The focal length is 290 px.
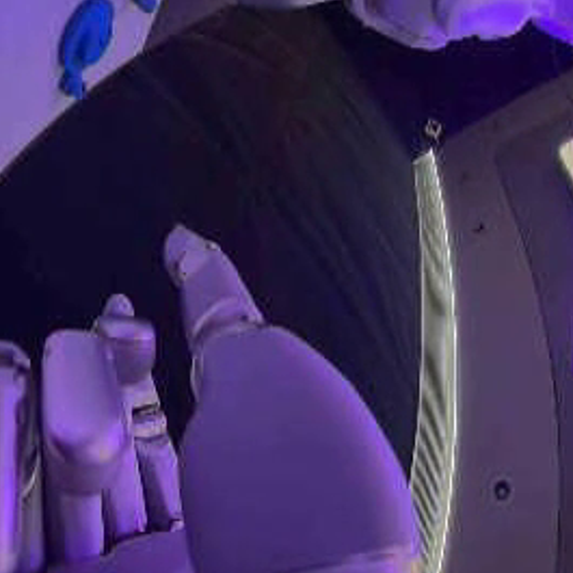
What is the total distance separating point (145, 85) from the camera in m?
0.716

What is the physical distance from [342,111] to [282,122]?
672 millimetres

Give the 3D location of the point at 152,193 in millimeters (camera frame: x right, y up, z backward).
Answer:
(-318, 196, -659)

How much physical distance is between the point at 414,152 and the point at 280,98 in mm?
1934

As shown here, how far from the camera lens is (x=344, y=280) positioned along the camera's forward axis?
119.5cm

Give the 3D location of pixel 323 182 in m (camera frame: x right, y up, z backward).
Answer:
(0.166, 0.353, -1.246)

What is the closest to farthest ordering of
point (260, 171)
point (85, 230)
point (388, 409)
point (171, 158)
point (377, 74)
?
point (85, 230) < point (171, 158) < point (260, 171) < point (388, 409) < point (377, 74)

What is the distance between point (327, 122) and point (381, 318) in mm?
813

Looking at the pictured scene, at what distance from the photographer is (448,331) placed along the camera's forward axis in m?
1.710

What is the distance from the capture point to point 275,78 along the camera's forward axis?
1221 millimetres

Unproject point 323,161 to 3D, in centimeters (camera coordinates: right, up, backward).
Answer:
(17.9, 44.8, -129.9)

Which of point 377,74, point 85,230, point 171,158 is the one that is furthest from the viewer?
point 377,74

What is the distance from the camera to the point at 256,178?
947mm

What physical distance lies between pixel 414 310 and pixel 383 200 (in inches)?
21.25

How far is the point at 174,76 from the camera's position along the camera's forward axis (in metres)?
0.800

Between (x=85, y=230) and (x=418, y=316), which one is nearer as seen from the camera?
(x=85, y=230)

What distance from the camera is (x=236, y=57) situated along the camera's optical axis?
3.499 ft

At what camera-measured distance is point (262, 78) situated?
1.145 metres

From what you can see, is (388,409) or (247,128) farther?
(388,409)

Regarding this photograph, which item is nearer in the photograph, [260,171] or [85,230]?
[85,230]

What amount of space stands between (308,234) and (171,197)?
528 mm

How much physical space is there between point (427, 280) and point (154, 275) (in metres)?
1.828

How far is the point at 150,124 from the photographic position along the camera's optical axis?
69.8 centimetres
